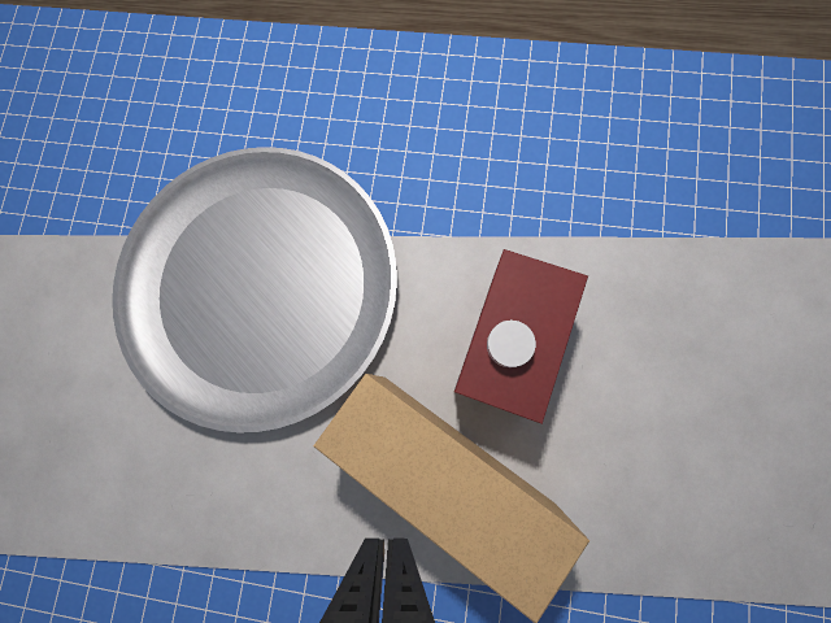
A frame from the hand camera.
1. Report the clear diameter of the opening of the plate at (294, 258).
about 18.2 centimeters
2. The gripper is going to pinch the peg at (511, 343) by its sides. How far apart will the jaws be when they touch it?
about 2.3 centimeters
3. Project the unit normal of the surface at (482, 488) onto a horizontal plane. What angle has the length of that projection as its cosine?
about 90°
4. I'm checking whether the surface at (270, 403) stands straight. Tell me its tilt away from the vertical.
about 72°
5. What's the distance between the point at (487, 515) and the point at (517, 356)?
about 7.6 centimeters
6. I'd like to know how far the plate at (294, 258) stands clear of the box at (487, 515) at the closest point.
about 1.1 centimeters
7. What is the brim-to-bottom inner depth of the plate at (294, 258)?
about 1.3 centimeters
